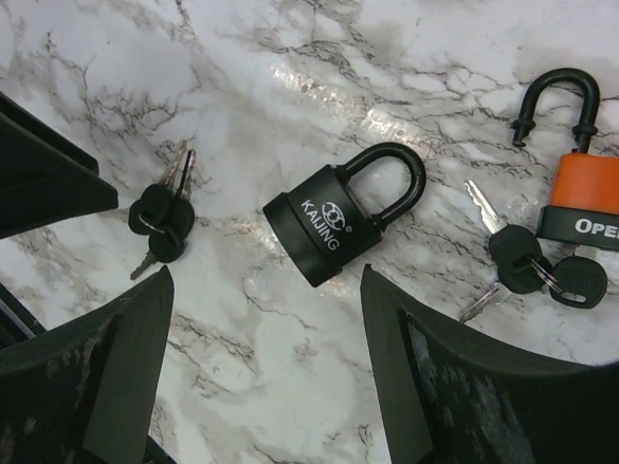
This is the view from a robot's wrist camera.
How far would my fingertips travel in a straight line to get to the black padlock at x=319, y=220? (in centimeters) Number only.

8.8

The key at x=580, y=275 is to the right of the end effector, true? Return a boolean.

True

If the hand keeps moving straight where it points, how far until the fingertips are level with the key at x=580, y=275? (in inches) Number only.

1.0

